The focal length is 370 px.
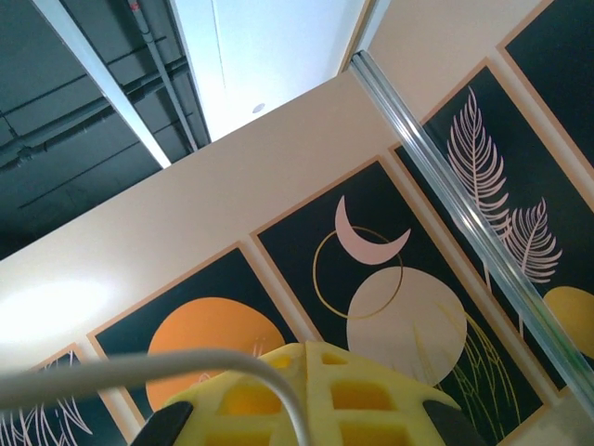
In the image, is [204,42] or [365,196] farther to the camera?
[204,42]

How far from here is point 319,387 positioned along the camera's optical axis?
0.223ft

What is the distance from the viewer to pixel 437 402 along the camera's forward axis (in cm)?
6.2

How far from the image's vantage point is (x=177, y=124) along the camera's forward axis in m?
4.161

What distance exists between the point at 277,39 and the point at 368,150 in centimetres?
210.8

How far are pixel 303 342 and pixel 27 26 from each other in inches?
109.59

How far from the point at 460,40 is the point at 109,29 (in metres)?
2.925

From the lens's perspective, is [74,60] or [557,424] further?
[74,60]

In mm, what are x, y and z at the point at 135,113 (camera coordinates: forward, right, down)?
(2325, -1026, -720)

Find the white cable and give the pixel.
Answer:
[139,370]

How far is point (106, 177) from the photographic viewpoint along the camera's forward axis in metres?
4.297

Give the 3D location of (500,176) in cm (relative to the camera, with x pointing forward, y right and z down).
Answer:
(66.3, 37.1, -9.2)

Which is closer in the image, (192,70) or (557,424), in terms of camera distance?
(557,424)

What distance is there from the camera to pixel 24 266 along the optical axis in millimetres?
662

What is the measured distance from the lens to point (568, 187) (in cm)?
55.6

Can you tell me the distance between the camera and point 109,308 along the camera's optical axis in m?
0.675

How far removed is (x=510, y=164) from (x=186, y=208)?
59.8cm

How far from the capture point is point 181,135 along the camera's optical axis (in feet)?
14.449
